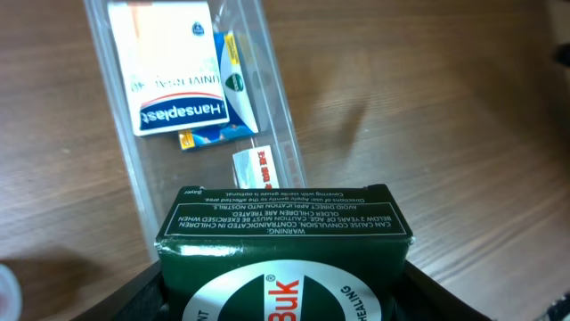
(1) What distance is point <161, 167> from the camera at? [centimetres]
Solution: Estimated at 30.1 centimetres.
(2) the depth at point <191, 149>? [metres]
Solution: Roughly 0.311 metres from the viewpoint.
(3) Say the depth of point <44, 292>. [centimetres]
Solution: About 25.9 centimetres.
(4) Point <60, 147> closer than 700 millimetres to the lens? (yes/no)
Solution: yes
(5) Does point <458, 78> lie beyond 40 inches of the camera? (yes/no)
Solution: no
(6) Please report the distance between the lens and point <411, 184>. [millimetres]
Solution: That's 411 millimetres.
